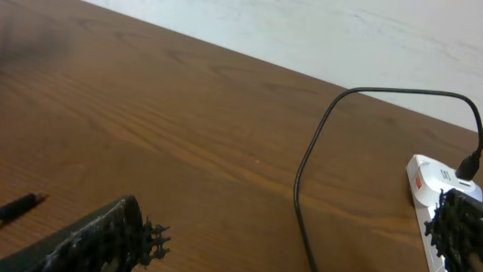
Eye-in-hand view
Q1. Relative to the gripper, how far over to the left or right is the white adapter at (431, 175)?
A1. 16.3 cm right

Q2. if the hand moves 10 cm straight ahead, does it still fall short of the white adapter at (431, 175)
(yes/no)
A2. yes

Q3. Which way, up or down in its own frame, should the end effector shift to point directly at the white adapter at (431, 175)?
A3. down

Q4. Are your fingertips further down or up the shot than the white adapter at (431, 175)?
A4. down

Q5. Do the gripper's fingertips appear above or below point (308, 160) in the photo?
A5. below

